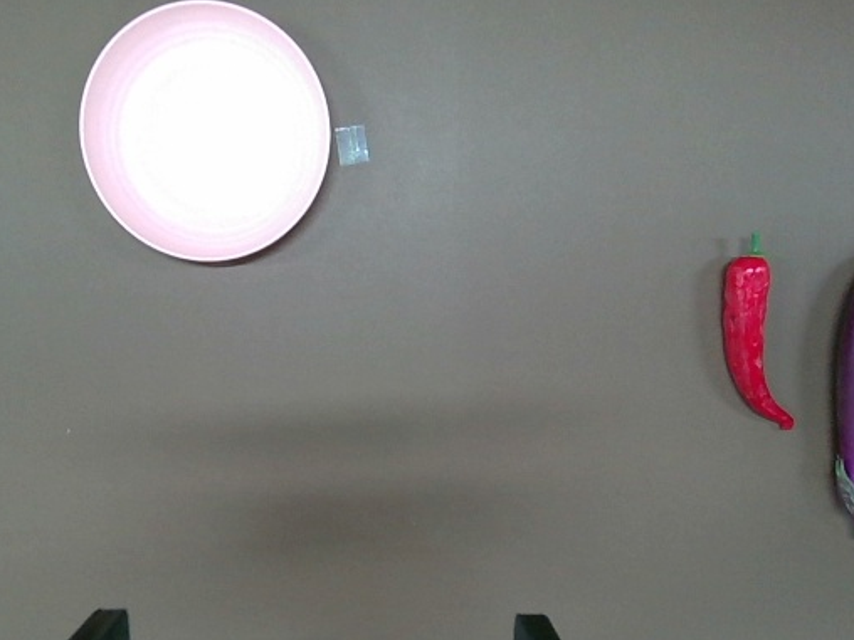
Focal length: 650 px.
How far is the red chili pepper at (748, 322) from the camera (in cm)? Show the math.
True span ≈ 14.1 cm
Edges: (739, 258), (763, 416)
Span in the image = √((763 - 739)² + (416 - 258)²) = 160 px
Depth = focal length × true span / span in the image = 650 × 14.1 / 160 = 57.3 cm
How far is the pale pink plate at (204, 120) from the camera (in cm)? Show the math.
True span ≈ 19.7 cm
Edges: (90, 73), (319, 187)
Span in the image = √((319 - 90)² + (187 - 73)²) = 256 px
Depth = focal length × true span / span in the image = 650 × 19.7 / 256 = 50.0 cm
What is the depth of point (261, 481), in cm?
58.4
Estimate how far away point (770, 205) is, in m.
0.543
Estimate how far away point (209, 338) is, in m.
0.564
